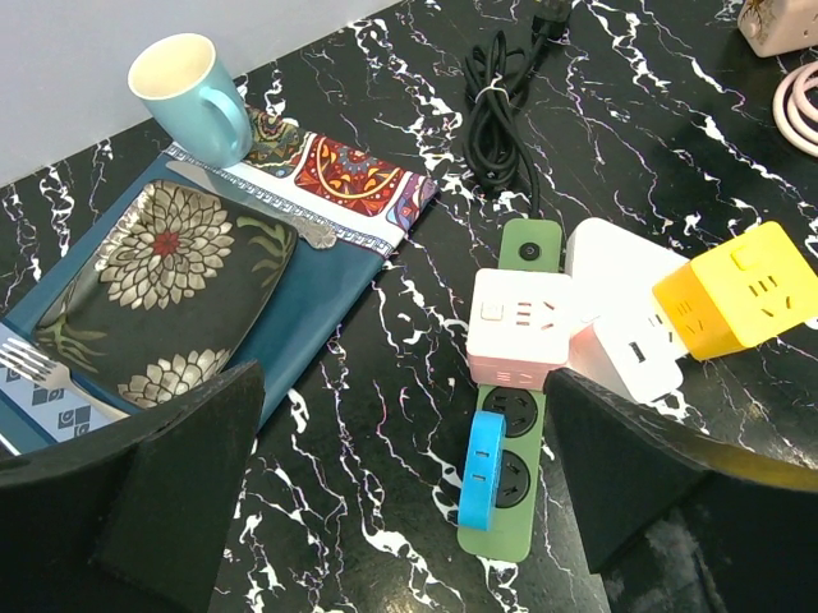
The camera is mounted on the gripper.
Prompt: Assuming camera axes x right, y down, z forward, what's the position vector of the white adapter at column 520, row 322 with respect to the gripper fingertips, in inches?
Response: (2.6, -0.5, 5.8)

